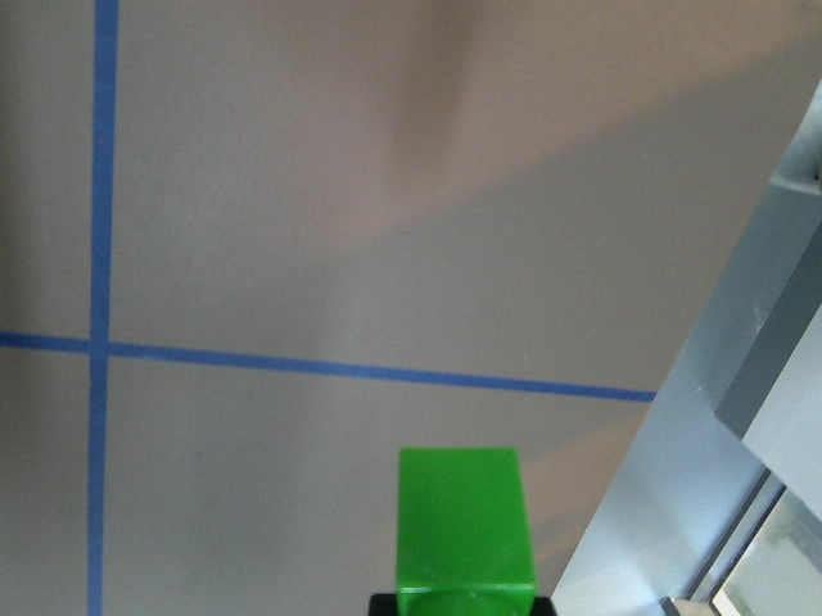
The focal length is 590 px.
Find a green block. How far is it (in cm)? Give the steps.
Pixel: (464, 539)
Edges: (398, 532), (528, 532)
Apparent span = 528 - 398 = 130 px
Actual span ≈ 3.0 cm
Distance = focal length · actual span / apparent span = 590 · 3.0 / 130 = 13.6 cm
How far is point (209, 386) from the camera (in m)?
0.39
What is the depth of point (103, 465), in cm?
39.6
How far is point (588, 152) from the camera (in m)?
0.37
